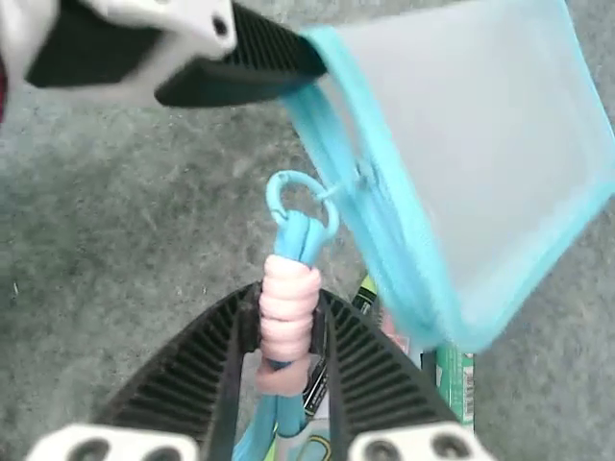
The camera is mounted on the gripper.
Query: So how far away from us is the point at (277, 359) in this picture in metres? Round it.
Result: roughly 0.13 m
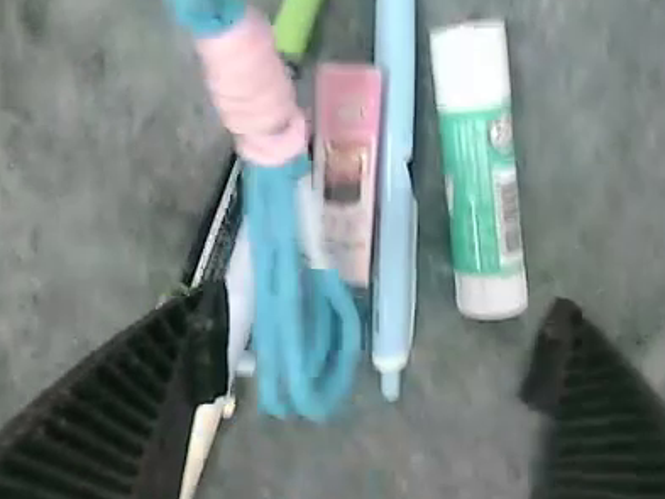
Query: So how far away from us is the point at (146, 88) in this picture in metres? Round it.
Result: roughly 0.20 m
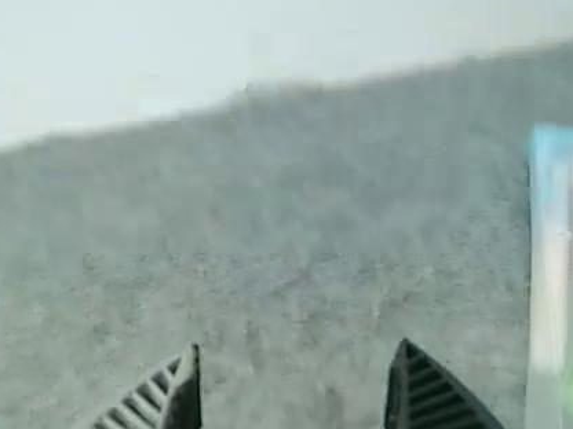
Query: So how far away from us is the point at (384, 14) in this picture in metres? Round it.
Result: roughly 0.39 m
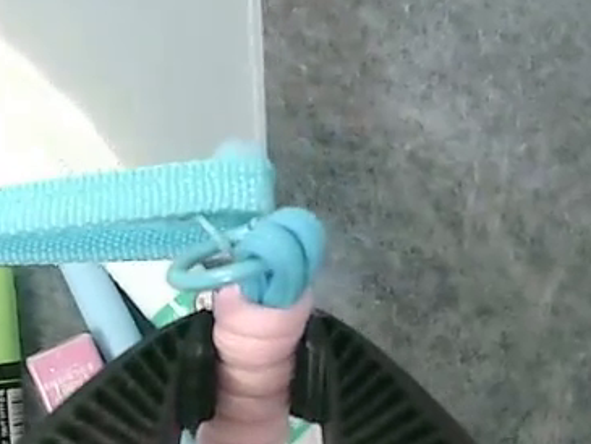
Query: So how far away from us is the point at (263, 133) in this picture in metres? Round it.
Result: roughly 0.21 m
